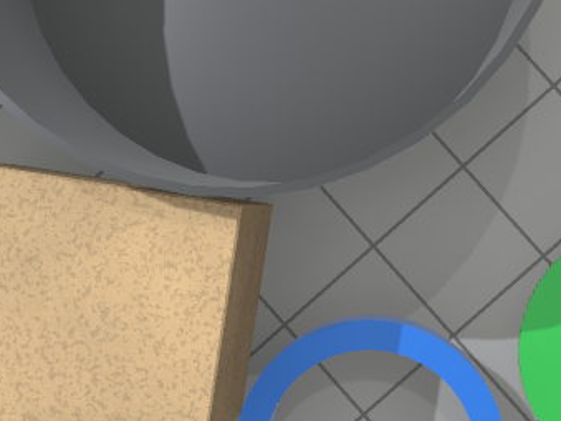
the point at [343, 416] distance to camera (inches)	20
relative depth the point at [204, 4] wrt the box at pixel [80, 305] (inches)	4
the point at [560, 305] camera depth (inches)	20
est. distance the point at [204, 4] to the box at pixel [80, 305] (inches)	6
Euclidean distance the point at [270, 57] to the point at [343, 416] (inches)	5
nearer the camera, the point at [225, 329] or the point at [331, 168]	point at [225, 329]
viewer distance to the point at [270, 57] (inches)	20
